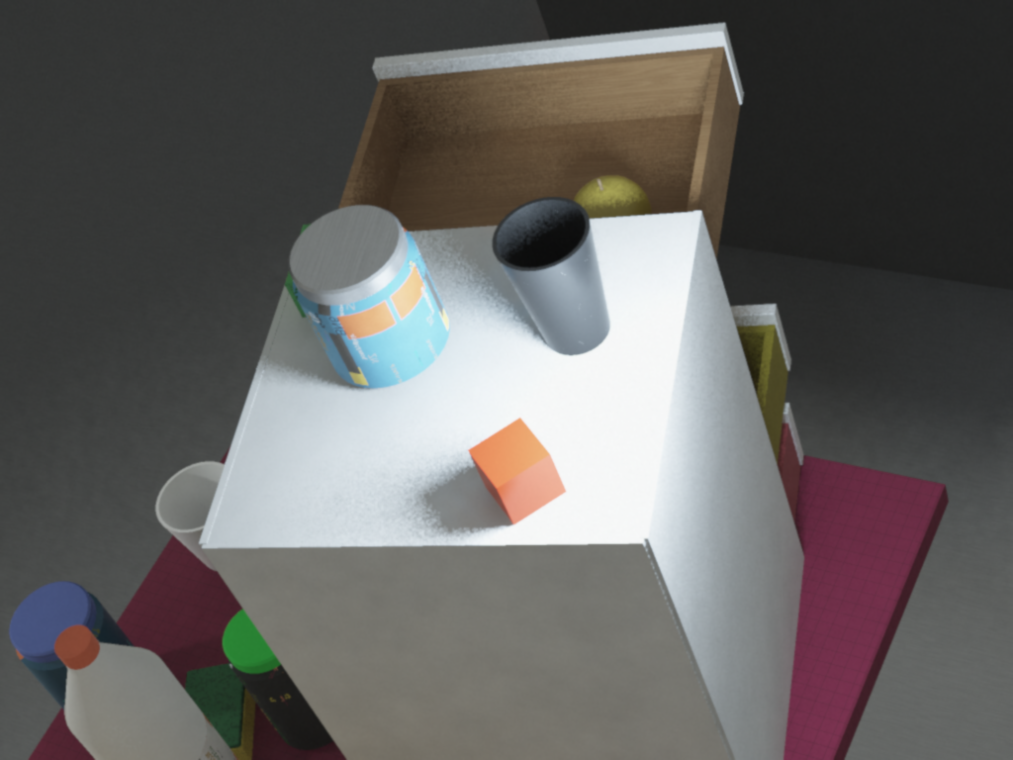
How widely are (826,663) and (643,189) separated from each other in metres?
0.431

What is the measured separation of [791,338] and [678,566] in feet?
5.686

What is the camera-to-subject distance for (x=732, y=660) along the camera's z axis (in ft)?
4.727

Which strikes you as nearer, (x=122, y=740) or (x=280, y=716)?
(x=122, y=740)

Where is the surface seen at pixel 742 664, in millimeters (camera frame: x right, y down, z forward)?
(177, 214, 1472)

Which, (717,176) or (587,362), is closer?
(587,362)

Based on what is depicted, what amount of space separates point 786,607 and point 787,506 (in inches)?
3.38

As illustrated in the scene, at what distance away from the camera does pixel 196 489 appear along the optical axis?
1.901 m

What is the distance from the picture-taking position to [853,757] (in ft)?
8.244

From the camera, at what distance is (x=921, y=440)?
9.192 ft

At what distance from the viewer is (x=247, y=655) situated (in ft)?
5.386

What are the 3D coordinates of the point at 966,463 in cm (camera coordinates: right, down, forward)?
(64.8, 11.8, 275.4)

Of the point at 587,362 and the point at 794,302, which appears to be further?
the point at 794,302

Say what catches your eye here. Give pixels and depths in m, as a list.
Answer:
- block (517, 470): 1.243 m
- cup (561, 285): 1.285 m

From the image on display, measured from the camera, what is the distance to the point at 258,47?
12.681ft

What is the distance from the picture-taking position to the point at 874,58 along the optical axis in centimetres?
268.0

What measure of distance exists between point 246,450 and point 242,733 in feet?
1.481

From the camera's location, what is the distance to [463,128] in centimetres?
165.8
